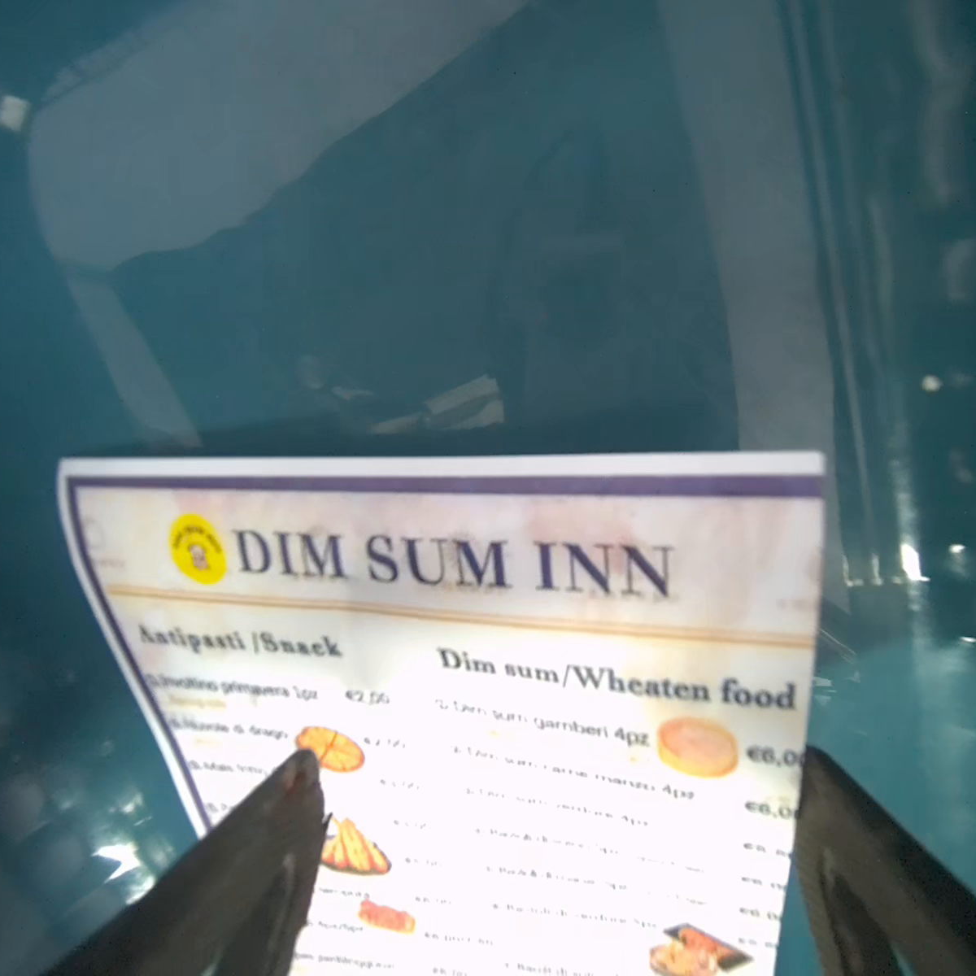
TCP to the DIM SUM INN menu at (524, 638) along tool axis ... 18 mm.
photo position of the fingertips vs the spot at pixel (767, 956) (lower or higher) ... Higher.
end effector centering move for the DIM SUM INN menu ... 6 mm to the left and 15 mm up.
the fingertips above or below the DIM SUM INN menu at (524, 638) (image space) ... Below.
